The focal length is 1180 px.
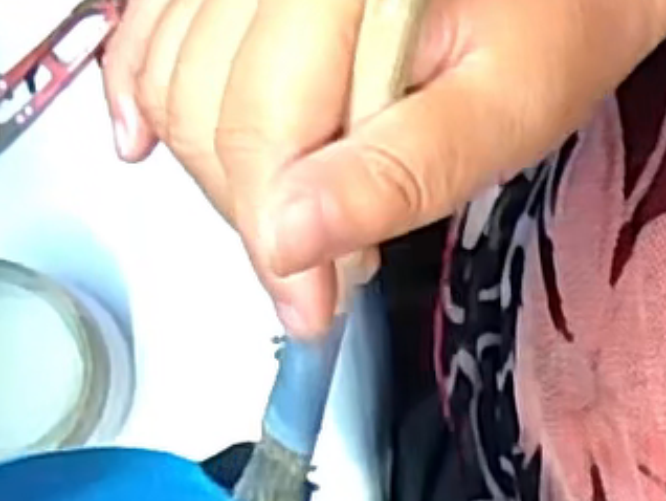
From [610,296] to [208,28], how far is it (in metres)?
0.134

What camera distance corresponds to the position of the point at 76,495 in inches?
10.25

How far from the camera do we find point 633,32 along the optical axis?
0.259 meters

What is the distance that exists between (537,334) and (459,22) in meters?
0.136

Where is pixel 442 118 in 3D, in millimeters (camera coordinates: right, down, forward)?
(21, -25, 224)

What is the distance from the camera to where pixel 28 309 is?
1.562 feet

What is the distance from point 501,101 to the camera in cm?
23.0

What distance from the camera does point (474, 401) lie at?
1.592ft

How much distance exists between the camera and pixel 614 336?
0.309m

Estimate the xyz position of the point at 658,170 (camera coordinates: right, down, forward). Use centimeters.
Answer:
(8.7, -2.1, 30.6)

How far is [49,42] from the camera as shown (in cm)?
52.2

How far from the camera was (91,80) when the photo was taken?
513mm

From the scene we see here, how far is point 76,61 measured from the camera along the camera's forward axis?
0.516 m

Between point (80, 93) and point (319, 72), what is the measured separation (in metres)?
0.310

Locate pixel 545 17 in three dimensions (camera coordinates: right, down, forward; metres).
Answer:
(0.044, -0.048, 0.239)
